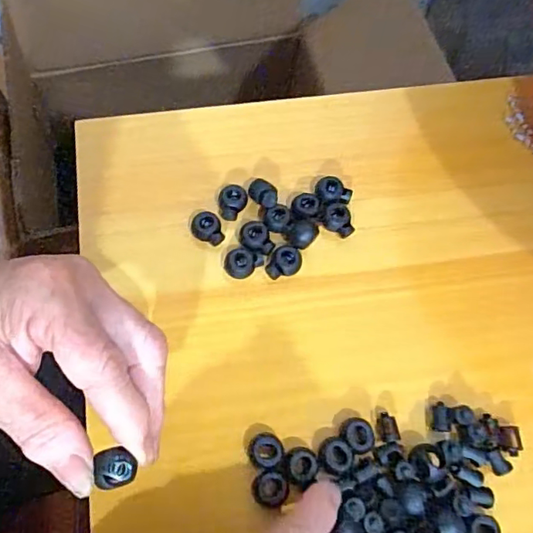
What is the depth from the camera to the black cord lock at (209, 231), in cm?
32.5
